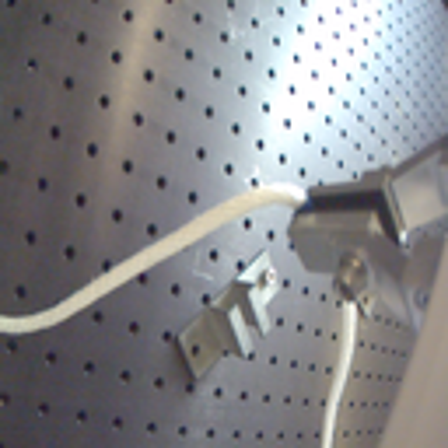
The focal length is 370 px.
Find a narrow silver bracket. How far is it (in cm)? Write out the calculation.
Location: (222, 327)
Edge pixels: (190, 367), (274, 283)
Apparent span = √((274 − 190)² + (367 − 283)²) = 119 px
Actual span ≈ 8.3 cm
Depth = focal length × actual span ÷ apparent span = 370 × 8.3 ÷ 119 = 25.8 cm
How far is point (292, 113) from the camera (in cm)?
30.5
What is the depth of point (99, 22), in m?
0.211
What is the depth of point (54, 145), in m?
0.197
